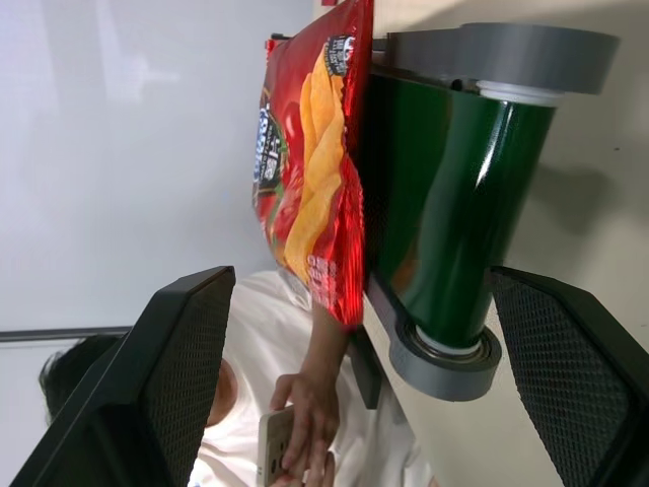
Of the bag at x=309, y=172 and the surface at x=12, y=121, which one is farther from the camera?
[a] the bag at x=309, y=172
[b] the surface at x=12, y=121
b
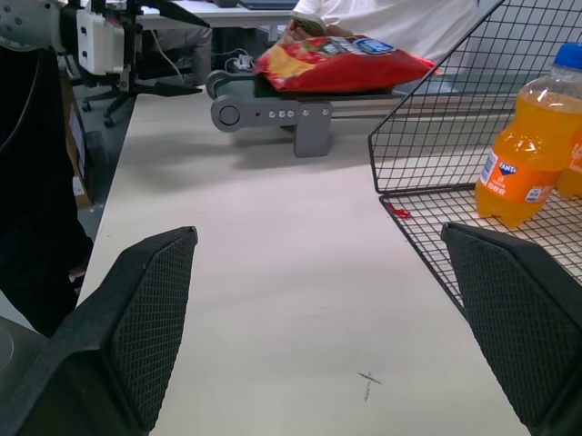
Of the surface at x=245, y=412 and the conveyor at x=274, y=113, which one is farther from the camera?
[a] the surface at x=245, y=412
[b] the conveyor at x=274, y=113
b
